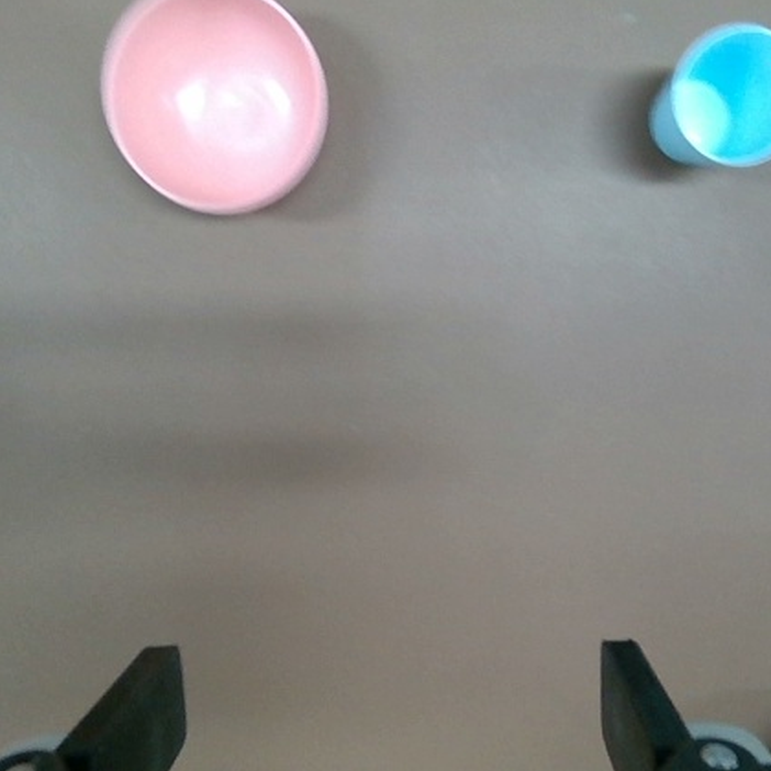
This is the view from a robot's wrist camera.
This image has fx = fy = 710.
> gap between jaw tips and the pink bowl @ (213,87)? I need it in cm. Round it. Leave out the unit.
43
